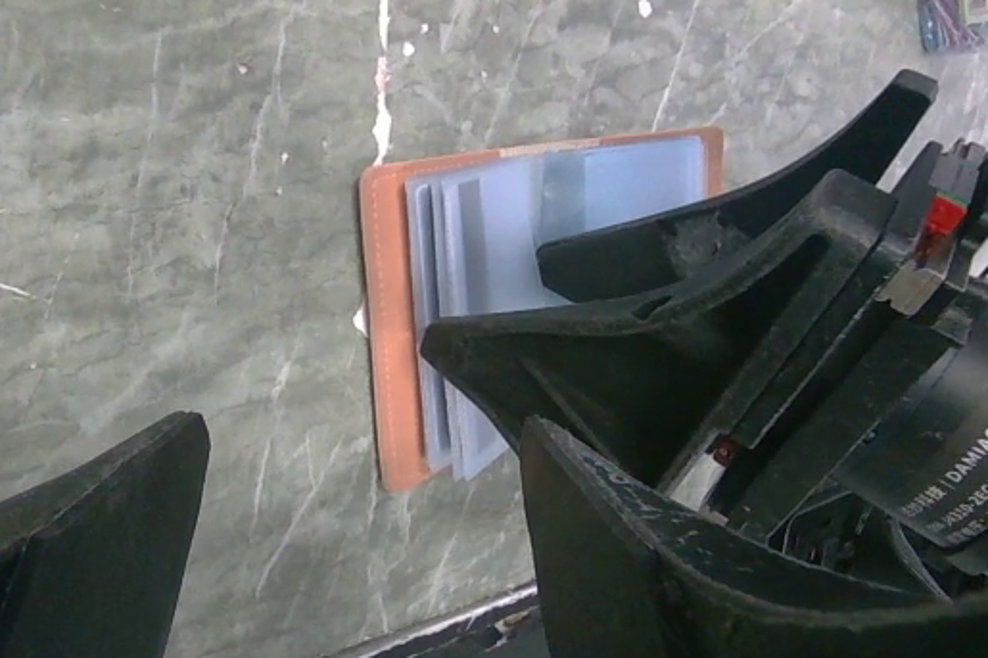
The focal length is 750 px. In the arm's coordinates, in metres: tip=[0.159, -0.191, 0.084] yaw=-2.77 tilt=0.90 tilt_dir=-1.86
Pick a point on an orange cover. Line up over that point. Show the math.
Orange cover: pixel (382, 185)
Spot straight below the gripper: (231, 366)
Offset right in the image ≈ 0.049 m
Offset up in the image ≈ 0.049 m
Image right, in the arm's axes = (cos(yaw), sin(yaw)) = (cos(-2.77), sin(-2.77)) = (-0.932, -0.363)
Image up, in the arm's axes = (-sin(yaw), cos(yaw)) = (0.363, -0.932)
Move = offset right × image right + offset up × image up = 0.049 × (-0.932, -0.363) + 0.049 × (0.363, -0.932) = (-0.028, -0.063) m
New position = tip + move = (0.159, -0.191) + (-0.028, -0.063) = (0.131, -0.254) m
Distance to move = √((-0.028)² + (-0.063)²) = 0.069 m
Lined up before the move (within 0.02 m)? 0.069 ≥ 0.02, so no
